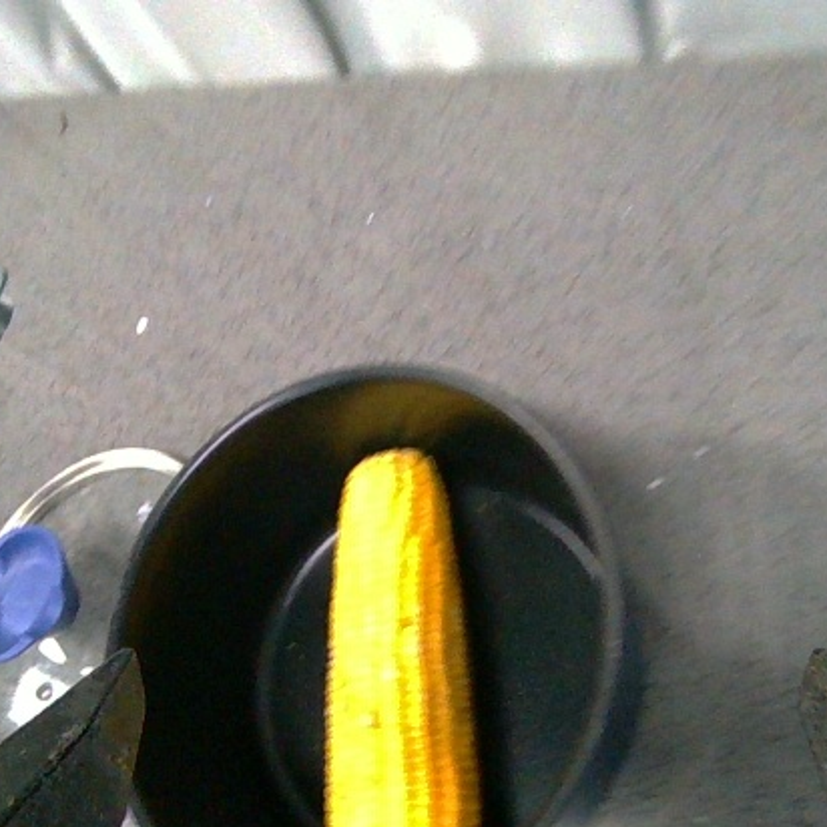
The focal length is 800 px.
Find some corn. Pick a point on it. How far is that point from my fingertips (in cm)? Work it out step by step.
Where the fingertips would meet: pixel (451, 671), depth ~ 10.0 cm
Corn: pixel (398, 665), depth ~ 26.2 cm
Ahead = object depth - fingertip depth = 26.2 - 10.0 = 16.2 cm
Right of the fingertips ~ -0.5 cm
Down from the fingertips ~ 3.4 cm
Total distance = sqrt(ahead**2 + right**2 + down**2) = sqrt(16.2**2 + (-0.5)**2 + 3.4**2) = 16.6 cm
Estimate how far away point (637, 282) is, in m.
0.337
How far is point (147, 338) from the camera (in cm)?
45.7
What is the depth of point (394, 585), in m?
0.273
